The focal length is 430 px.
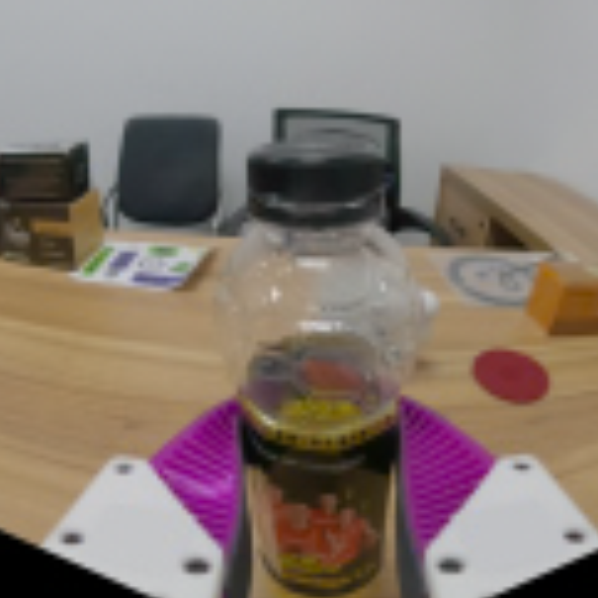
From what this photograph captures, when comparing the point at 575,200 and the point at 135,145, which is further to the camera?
the point at 135,145

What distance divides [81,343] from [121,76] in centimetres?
153.4

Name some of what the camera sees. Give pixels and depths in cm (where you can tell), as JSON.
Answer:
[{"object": "small dark red disc", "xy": [516, 378], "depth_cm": 41.2}, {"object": "wooden table", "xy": [17, 353], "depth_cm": 38.5}, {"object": "brown box", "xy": [17, 200], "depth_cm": 50.6}, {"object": "clear jar", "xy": [323, 353]}]

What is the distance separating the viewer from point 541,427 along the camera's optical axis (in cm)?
34.7

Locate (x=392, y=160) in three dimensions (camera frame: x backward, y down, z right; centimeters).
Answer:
(-134.7, -45.1, 30.8)

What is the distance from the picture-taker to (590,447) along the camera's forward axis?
31.5cm

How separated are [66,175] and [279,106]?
1.292 metres

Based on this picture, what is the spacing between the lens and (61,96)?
1.526m

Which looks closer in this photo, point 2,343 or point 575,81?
point 2,343

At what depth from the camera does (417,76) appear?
155.2cm

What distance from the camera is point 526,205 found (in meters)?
1.021

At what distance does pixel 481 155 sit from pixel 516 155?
0.161 metres

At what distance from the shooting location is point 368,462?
4.58 inches

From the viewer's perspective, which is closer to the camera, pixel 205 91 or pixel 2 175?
pixel 2 175

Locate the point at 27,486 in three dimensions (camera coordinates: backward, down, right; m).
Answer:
(-0.254, 0.152, -0.207)

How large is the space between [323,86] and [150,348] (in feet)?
4.822

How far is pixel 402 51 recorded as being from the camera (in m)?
1.501

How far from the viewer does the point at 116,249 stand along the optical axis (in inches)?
24.71
